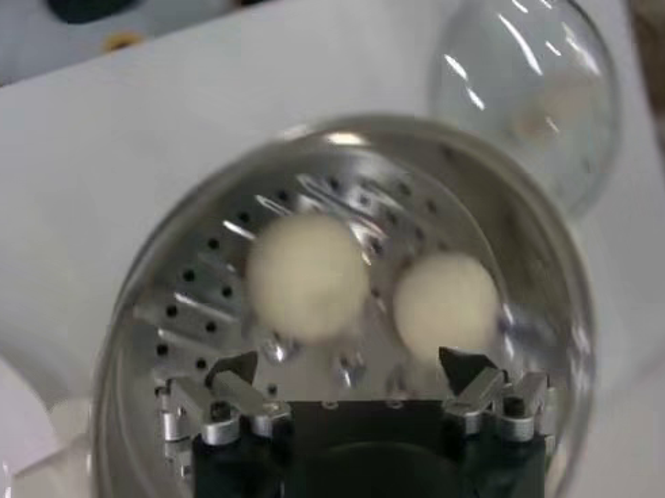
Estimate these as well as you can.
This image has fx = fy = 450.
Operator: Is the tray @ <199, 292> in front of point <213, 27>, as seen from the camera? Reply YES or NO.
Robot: YES.
